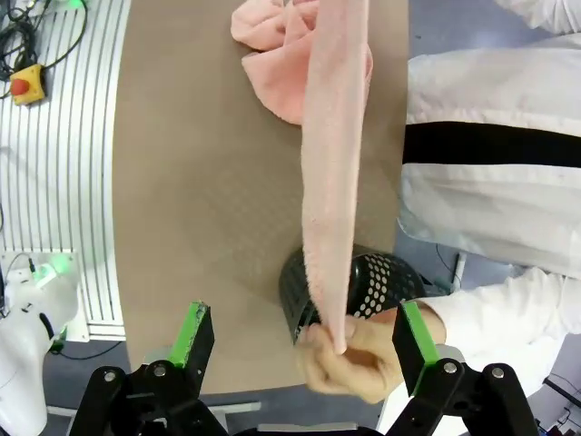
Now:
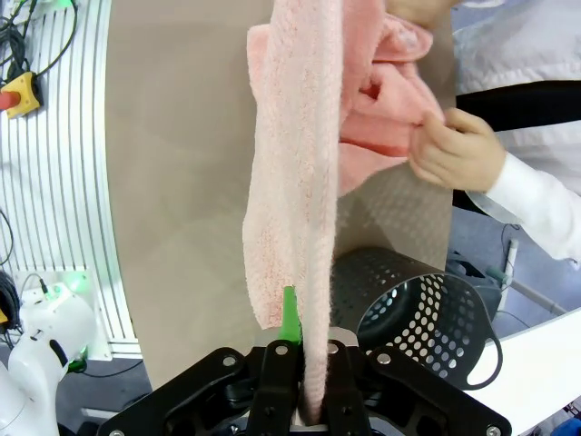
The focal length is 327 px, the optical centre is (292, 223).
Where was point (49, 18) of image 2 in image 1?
[60, 16]
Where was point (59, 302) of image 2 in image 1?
[45, 281]
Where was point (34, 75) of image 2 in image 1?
[42, 68]
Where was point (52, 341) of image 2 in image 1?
[41, 315]
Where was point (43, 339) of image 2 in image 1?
[33, 311]
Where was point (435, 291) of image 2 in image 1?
[382, 277]
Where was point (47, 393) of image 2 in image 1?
[38, 361]
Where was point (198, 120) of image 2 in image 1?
[194, 124]
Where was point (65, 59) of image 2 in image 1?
[72, 57]
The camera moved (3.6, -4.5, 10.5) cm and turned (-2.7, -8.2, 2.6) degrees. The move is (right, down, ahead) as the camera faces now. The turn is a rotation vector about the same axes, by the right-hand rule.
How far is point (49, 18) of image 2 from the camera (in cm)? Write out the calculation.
In image 1: (60, 16)
Lens distortion: too large to triangulate
Depth by eye: about 47.2 cm
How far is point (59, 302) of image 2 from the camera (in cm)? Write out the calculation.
In image 1: (45, 281)
Lens distortion: too large to triangulate
Depth by eye: about 56.5 cm
